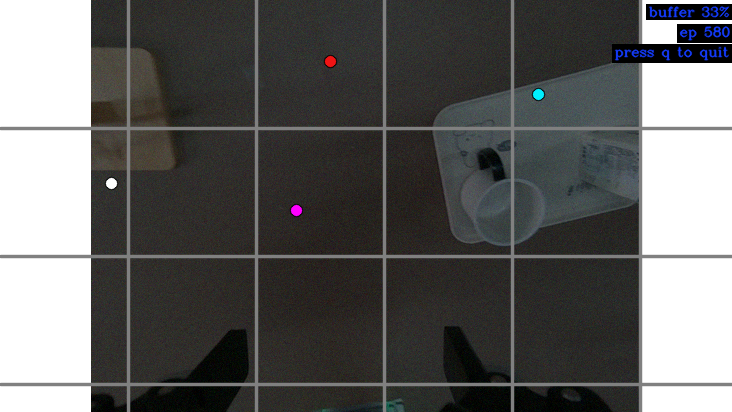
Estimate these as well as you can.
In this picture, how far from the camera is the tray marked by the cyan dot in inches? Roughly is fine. About 18 in
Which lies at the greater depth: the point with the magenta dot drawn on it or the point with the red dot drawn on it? The point with the magenta dot drawn on it
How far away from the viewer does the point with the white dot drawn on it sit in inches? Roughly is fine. About 19 in
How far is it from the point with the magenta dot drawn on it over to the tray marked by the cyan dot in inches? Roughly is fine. About 15 in
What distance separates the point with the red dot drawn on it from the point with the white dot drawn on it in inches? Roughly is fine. About 15 in
